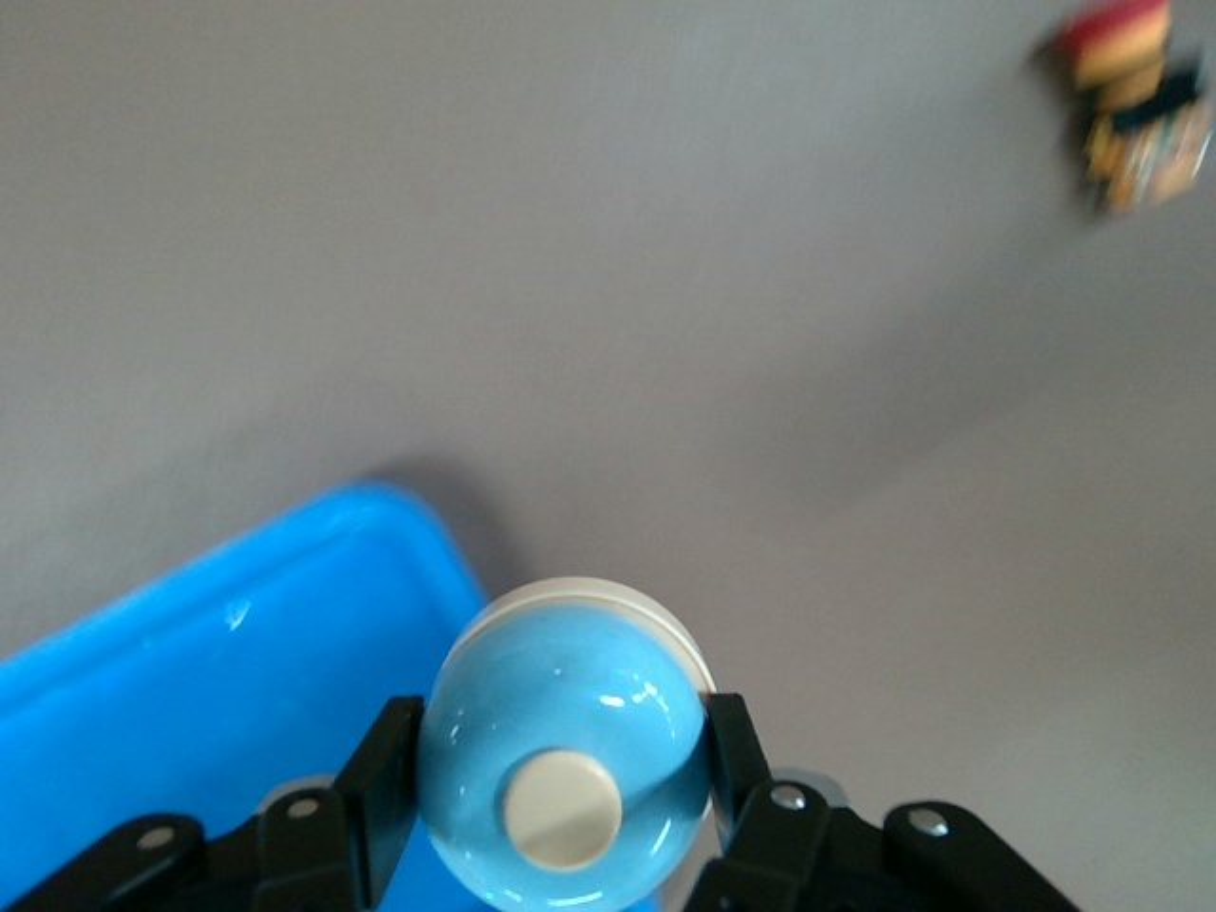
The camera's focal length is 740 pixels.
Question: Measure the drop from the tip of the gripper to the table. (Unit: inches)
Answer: 6.6 in

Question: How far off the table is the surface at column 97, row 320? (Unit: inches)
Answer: 0.0 in

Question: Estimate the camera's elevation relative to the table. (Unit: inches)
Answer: 12.6 in

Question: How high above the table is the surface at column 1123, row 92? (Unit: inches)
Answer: 0.9 in

